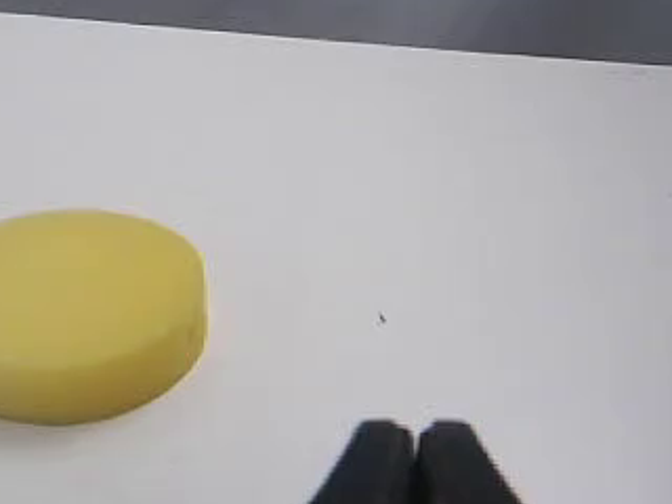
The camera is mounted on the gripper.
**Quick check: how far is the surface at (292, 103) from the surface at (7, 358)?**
about 28.0 centimeters

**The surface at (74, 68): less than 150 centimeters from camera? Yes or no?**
yes

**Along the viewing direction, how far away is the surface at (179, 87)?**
about 61.2 centimeters

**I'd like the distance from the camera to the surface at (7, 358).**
about 36.7 centimeters

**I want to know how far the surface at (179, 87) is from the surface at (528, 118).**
about 20.5 centimeters

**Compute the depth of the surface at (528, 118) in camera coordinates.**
about 60.4 centimeters

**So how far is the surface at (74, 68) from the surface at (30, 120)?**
about 6.9 centimeters

